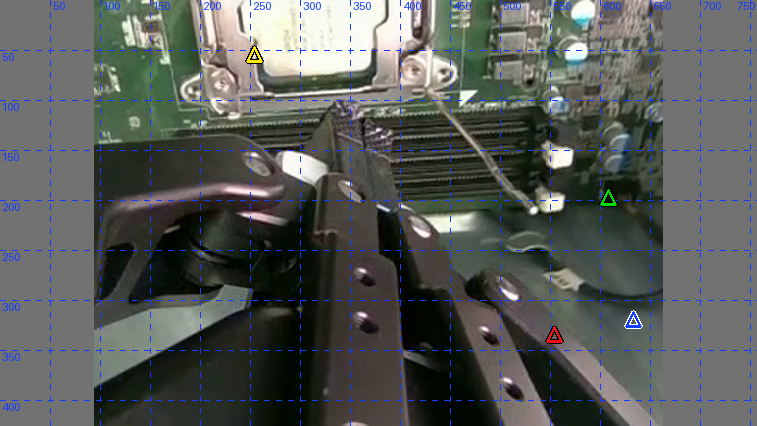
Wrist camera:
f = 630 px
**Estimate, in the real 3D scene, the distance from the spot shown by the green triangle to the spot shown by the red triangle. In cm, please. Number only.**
17.8

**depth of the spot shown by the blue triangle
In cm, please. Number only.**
22.6

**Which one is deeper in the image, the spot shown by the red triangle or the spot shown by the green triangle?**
spot shown by the green triangle

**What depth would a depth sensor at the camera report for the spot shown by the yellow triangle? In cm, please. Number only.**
21.7

